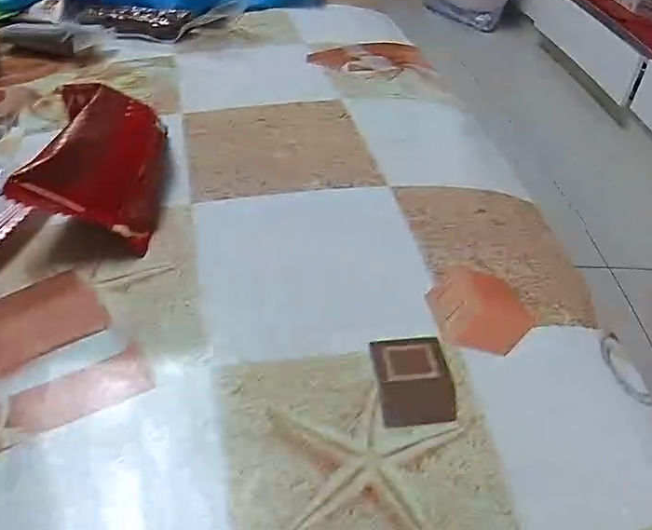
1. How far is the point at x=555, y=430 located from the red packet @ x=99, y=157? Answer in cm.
14.7 centimetres
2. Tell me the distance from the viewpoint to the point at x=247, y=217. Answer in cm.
17.7 centimetres
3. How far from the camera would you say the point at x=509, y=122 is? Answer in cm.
140.6 centimetres
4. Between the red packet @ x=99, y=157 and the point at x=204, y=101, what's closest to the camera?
the red packet @ x=99, y=157
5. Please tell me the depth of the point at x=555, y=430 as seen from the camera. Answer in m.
0.134 metres
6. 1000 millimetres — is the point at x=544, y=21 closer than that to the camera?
no
